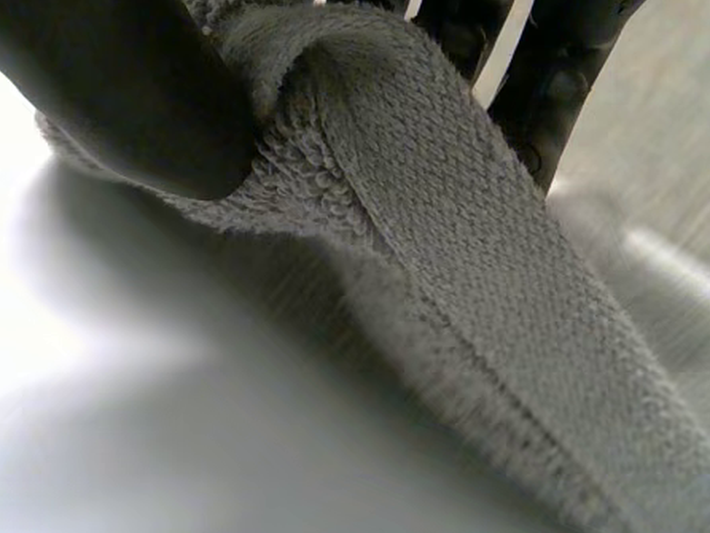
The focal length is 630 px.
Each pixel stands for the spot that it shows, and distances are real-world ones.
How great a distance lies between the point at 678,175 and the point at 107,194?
0.552m

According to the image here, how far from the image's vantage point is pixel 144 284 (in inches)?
15.11

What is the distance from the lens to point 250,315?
1.293ft

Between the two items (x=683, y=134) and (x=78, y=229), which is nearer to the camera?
(x=78, y=229)

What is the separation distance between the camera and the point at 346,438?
0.351 meters

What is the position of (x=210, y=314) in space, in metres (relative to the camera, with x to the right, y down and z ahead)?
(-0.089, 0.029, 0.385)

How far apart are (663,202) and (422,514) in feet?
1.568

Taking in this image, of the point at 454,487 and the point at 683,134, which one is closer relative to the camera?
the point at 454,487

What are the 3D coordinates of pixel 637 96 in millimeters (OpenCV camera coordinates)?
(297, -180, 681)

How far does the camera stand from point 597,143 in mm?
709

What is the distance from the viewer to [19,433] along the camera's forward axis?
11.34 inches

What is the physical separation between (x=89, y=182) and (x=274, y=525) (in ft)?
0.904

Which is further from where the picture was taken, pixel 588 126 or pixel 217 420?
pixel 588 126

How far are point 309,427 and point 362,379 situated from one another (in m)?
0.051

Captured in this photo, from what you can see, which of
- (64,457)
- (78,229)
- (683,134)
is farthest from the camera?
(683,134)

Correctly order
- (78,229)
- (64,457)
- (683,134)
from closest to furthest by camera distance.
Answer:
1. (64,457)
2. (78,229)
3. (683,134)

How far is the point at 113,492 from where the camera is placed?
285 mm

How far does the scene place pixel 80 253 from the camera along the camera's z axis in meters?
0.384

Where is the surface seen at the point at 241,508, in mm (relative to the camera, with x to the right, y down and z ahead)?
(-55, 116, 301)

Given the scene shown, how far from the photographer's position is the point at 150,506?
28.6 cm

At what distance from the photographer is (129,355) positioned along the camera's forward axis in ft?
1.121

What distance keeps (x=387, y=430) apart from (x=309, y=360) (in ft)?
0.202

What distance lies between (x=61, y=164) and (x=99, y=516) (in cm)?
26.8
